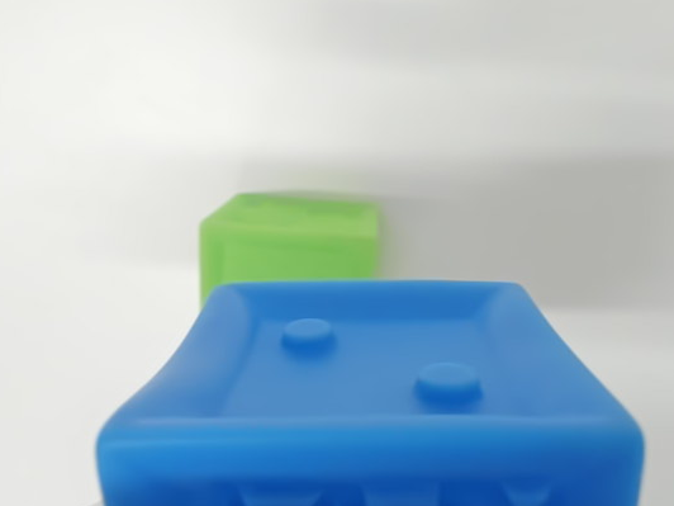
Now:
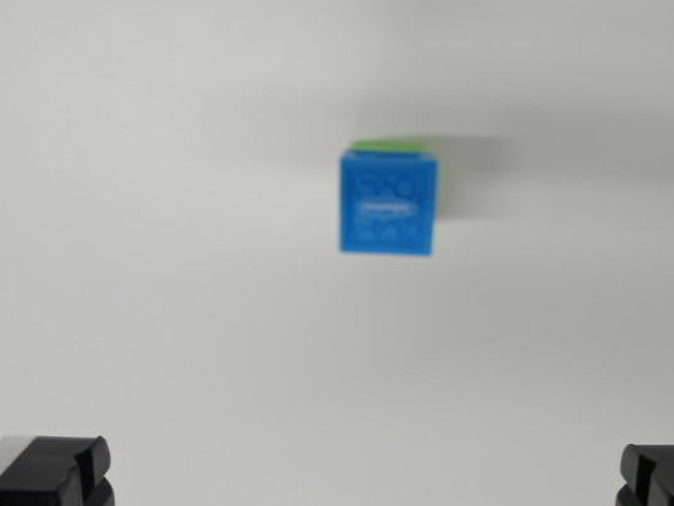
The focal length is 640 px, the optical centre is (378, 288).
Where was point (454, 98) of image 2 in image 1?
[428, 120]
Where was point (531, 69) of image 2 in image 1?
[576, 68]
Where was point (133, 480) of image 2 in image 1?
out of view
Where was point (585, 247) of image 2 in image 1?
[660, 391]
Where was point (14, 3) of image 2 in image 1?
out of view
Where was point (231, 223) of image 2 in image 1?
[22, 333]
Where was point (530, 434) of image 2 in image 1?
out of view
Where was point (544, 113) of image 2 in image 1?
[596, 152]
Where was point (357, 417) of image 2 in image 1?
out of view
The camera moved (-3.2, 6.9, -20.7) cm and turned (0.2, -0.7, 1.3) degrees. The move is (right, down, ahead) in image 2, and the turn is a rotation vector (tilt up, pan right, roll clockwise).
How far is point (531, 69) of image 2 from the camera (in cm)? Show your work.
Same point in image 1: (576, 68)
Lens distortion: small
With the camera's turn undone = (576, 68) rotated by (-0.2, 0.7, -1.3) degrees = (579, 65)
Shift in x = 579 - 531 = 48 px
Pixels from centre = 579 - 378 = 201 px
Depth = (focal length · move right - pixels from centre · move ahead) / shift = (640 · (-3.2) - 201 · (-20.7)) / 48 = (-2048 - (-4160.7)) / 48 = 2112.7 / 48 = 44.0 cm
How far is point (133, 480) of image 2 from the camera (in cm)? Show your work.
Same point in image 1: out of view, so can't triangulate
Estimated depth ≈ 53.0 cm
